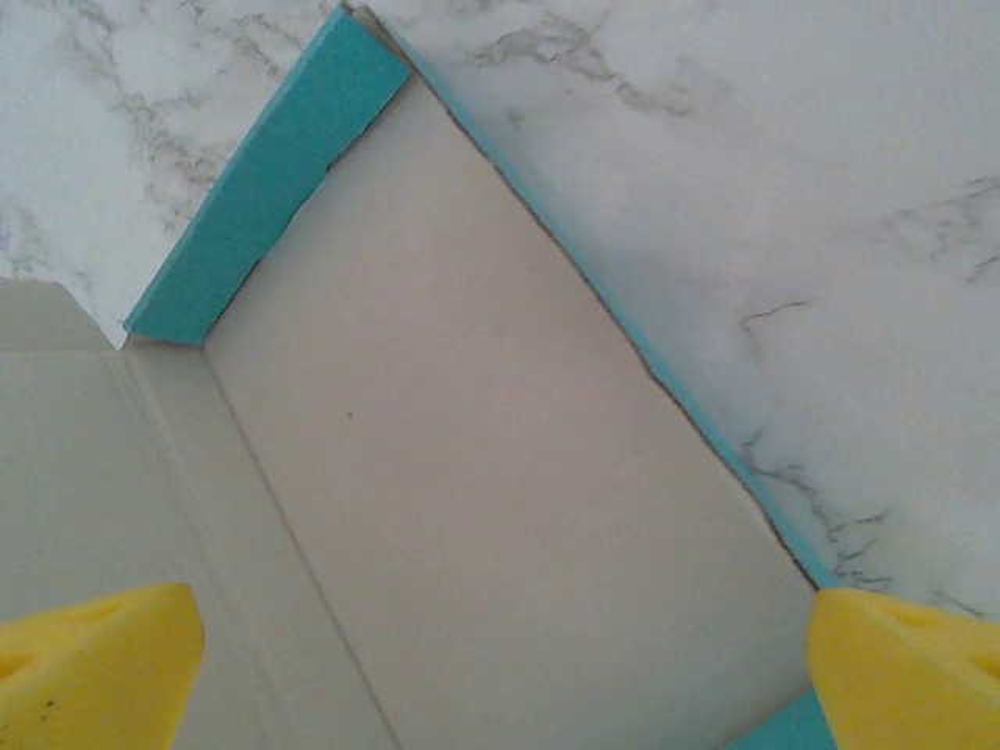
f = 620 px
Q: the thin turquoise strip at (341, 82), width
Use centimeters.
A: 2.5
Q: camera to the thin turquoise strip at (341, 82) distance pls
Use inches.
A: 6.8
